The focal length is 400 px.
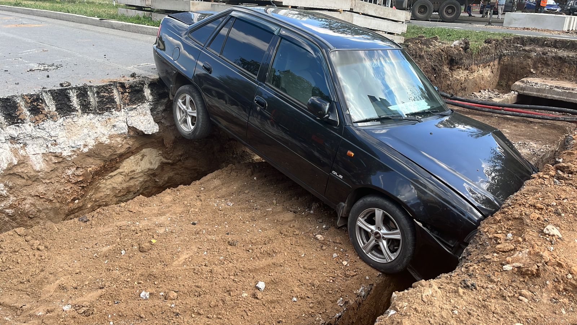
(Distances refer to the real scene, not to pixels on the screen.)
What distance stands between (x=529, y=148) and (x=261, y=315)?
535cm

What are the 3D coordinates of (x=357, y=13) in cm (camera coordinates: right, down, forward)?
(200, -435, 1172)

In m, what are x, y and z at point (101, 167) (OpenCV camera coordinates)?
(-2.64, 0.06, 5.65)

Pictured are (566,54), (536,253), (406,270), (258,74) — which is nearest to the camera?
(536,253)

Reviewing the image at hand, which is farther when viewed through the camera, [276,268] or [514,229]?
[276,268]

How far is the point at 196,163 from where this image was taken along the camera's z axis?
272 inches

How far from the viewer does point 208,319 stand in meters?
3.29

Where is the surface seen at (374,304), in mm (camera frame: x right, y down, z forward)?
(791, 1306, 3695)

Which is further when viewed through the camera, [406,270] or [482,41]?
[482,41]

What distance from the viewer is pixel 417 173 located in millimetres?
3402

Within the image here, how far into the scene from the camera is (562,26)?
1628cm

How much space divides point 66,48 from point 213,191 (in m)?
5.27

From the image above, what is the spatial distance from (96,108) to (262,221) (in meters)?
2.85

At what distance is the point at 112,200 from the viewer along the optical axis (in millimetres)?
6062

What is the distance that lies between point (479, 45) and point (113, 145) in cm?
980

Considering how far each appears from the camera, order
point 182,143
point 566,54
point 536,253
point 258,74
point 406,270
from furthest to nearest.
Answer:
point 566,54, point 182,143, point 258,74, point 406,270, point 536,253

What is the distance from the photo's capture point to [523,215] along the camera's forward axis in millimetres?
3135

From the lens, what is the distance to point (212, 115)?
16.6 feet

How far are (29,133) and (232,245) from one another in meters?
2.93

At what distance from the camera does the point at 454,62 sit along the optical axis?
390 inches

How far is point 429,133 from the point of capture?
3848 millimetres

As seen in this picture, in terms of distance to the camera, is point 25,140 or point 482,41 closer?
point 25,140

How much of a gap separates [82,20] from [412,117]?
39.3ft
